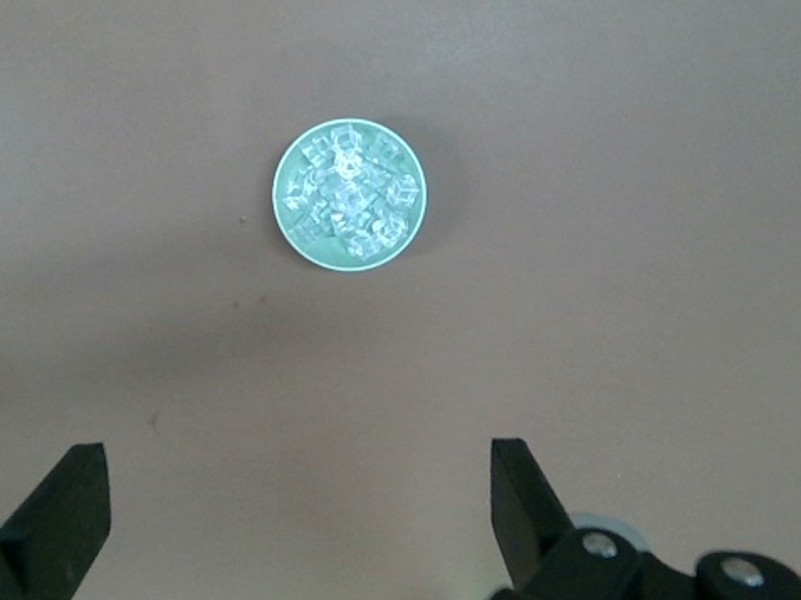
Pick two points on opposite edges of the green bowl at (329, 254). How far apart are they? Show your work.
Actual span ≈ 13.5 cm
Opposite edges: (272, 194), (425, 194)
Apparent span = 425 - 272 = 153 px
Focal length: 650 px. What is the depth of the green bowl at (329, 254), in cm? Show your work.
Depth = focal length × actual span / apparent span = 650 × 13.5 / 153 = 57.4 cm
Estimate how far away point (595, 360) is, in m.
0.641
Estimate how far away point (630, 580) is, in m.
0.097
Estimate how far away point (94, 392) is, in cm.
66.0
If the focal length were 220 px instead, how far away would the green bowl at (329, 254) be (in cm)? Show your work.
Depth = focal length × actual span / apparent span = 220 × 13.5 / 153 = 19.4 cm
